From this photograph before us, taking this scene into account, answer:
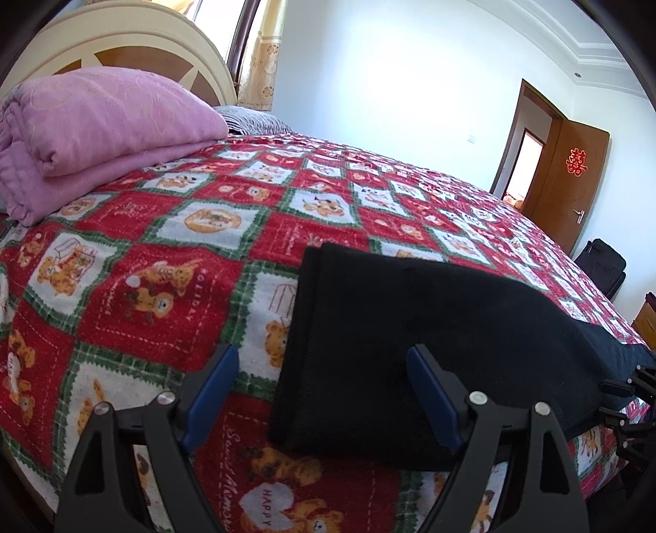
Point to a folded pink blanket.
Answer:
[90, 135]

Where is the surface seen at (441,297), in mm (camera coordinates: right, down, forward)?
(74, 11, 141)

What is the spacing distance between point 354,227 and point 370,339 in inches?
6.46

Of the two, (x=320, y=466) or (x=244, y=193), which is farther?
(x=244, y=193)

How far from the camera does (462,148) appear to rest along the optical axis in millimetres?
1967

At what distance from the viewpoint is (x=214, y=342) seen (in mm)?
118

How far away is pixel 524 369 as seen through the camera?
0.118 metres

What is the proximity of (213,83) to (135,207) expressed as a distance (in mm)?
1255

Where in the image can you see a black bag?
(603, 267)

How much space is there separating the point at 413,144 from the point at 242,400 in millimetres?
2517

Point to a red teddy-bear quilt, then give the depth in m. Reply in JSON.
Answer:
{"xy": [164, 267], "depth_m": 0.139}

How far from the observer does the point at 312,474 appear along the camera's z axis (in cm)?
8.5

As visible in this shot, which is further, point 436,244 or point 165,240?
point 436,244

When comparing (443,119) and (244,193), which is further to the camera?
(443,119)

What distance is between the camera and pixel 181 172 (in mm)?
293

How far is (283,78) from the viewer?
1.715m

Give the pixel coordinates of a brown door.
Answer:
(574,176)

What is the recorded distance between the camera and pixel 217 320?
5.01 inches

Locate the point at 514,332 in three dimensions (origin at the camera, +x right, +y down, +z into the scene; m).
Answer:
(0.137, 0.037, 0.136)

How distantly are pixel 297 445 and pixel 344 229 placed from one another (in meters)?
0.203

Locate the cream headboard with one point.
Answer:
(123, 49)

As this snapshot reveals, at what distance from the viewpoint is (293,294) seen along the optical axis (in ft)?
0.507
